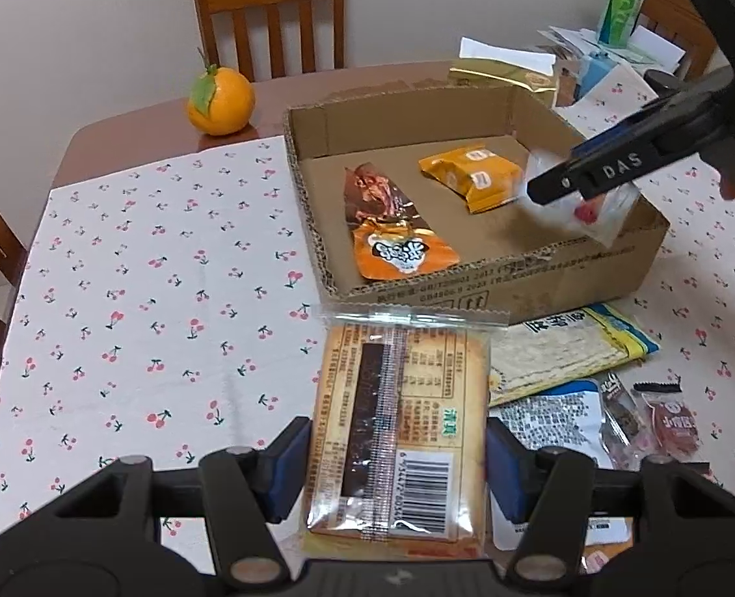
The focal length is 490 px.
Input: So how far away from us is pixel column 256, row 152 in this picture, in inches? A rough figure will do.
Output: 20
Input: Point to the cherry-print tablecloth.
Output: column 144, row 279
